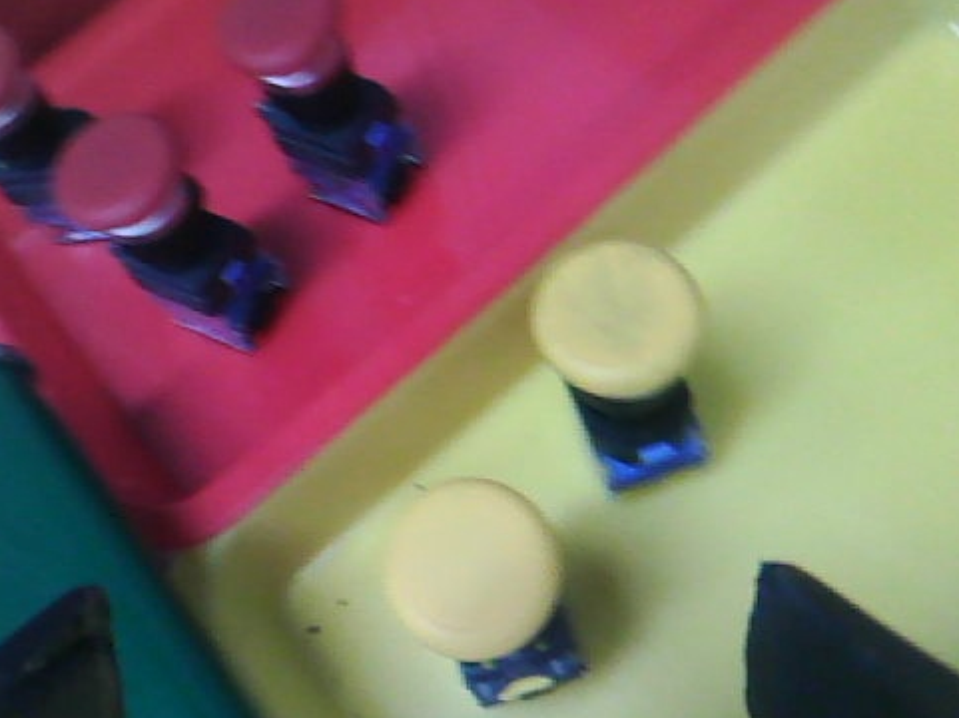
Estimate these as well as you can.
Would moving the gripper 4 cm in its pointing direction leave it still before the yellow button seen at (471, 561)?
Yes

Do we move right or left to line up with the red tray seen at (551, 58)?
right

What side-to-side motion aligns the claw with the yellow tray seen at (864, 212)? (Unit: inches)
right: 5.0

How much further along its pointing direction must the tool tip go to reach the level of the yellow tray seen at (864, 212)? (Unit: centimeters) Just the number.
19.9

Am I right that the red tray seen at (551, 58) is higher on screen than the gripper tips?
Yes

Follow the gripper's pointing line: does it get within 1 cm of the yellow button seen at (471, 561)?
No

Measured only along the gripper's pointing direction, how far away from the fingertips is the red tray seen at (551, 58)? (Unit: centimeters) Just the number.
27.0

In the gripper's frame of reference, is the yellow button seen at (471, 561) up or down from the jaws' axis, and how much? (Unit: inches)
down: 1.4

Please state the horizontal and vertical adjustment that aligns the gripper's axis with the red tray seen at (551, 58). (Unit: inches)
right: 1.6 and up: 2.2

